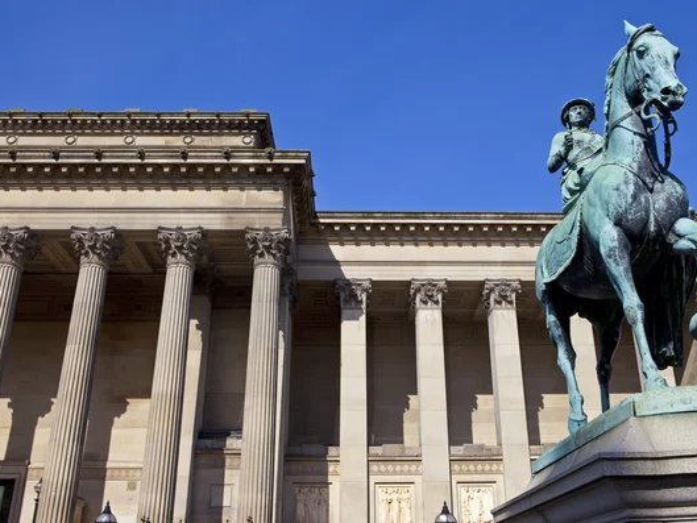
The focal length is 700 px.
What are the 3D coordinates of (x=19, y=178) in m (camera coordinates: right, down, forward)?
(-12.22, -3.08, 26.50)

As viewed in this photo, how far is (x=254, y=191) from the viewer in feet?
85.6

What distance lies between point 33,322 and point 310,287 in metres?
12.7

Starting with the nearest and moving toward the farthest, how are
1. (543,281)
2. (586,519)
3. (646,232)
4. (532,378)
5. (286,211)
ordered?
(586,519) < (646,232) < (543,281) < (286,211) < (532,378)

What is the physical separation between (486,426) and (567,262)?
83.8ft

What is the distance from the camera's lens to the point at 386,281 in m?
29.4

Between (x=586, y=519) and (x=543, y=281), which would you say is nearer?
(x=586, y=519)

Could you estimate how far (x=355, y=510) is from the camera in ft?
83.6

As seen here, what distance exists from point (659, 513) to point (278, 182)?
22754 mm

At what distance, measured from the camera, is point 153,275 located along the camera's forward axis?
30.3 m

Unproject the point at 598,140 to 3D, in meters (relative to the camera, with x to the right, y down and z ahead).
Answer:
(2.74, -1.33, 7.65)

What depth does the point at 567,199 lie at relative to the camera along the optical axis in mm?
7556

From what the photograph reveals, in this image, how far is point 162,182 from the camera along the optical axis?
26.3 m

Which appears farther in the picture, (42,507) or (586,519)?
(42,507)

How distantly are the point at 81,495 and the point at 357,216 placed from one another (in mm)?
15439

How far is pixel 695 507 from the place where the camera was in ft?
14.0

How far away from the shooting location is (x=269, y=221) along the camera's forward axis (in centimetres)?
2557

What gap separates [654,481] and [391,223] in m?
25.6

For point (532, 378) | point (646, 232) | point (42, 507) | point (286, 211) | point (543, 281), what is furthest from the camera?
point (532, 378)

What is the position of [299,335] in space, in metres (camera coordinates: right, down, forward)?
(-2.28, 3.46, 33.11)

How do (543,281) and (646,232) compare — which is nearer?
(646,232)

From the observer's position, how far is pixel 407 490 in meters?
26.6

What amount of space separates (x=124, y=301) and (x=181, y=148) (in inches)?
323
